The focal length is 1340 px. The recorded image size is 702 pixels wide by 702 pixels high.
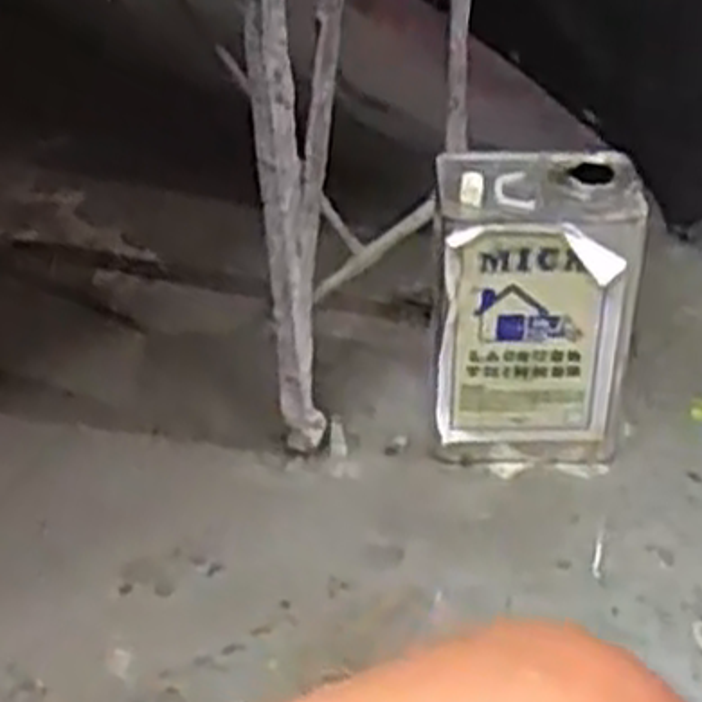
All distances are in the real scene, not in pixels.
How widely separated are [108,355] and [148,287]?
120 mm

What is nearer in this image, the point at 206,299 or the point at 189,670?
the point at 189,670

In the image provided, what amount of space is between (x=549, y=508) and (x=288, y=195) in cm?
31.7

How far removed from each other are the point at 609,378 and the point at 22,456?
1.625ft

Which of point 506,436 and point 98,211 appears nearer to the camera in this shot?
point 506,436

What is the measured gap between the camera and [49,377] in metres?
1.23

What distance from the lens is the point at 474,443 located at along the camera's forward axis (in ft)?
3.64

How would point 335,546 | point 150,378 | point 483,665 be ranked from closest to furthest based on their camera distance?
point 483,665
point 335,546
point 150,378

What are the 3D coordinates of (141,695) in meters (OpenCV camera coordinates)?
(-0.142, 0.234, 0.930)

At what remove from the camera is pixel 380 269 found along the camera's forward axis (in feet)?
4.26

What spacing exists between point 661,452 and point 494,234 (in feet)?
0.89

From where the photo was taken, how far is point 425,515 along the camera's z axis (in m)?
1.08

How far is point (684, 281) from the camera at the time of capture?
1.30 meters

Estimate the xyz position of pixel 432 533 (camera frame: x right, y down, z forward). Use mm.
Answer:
(64, 143, 1064)

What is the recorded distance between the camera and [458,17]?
109.4 cm

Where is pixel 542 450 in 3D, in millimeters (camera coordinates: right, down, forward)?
(158, 82, 1111)

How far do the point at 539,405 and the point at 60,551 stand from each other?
0.40 metres

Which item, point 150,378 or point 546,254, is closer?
point 546,254

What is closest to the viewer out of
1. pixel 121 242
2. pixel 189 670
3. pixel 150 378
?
pixel 189 670

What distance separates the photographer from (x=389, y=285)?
1301 mm

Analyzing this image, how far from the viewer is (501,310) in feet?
3.41

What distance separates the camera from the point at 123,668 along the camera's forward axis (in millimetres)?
957

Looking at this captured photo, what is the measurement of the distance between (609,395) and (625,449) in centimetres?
6.8
